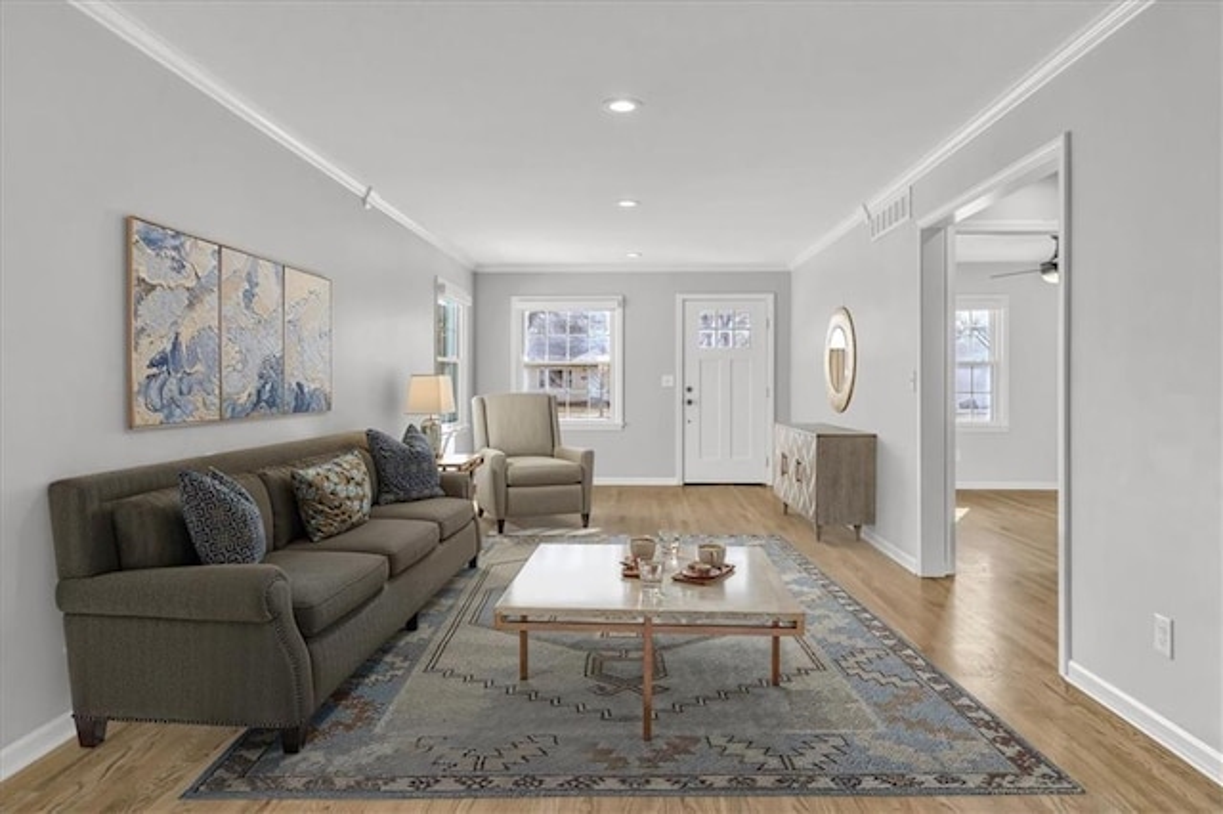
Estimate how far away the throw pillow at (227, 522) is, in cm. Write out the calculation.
Opposite edges: (213, 468), (213, 564)
Real span ≈ 31.5 cm
Span in the image = 564 - 468 = 96 px
Focal length ≈ 810 px
Depth = focal length * real span / span in the image = 810 * 31.5 / 96 = 265.8 cm
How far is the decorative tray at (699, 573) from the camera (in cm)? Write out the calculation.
Opposite edges: (675, 572), (730, 575)
Real span ≈ 20.5 cm
Span in the image = sqrt((730 - 675)^2 + (575 - 572)^2) = 55 px
Depth = focal length * real span / span in the image = 810 * 20.5 / 55 = 301.9 cm
